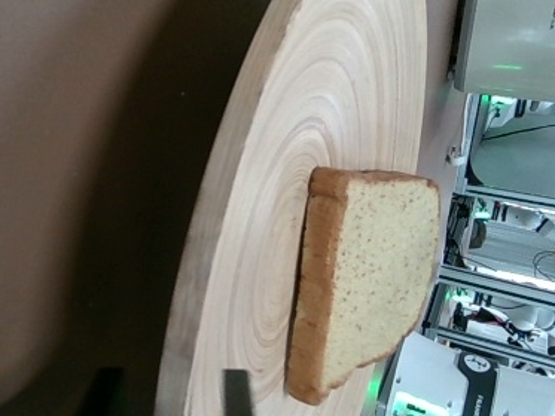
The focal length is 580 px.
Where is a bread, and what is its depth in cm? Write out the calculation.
Pixel: (372, 222)
Edges: (355, 367), (379, 171)
Size in the image = √((379 - 355)² + (367 - 171)²) = 197 px
Physical size ≈ 10.2 cm
Depth = focal length × physical size / size in the image = 580 × 10.2 / 197 = 30.0 cm
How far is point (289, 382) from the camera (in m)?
0.282
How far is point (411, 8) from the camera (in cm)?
28.1
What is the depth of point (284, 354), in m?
0.281
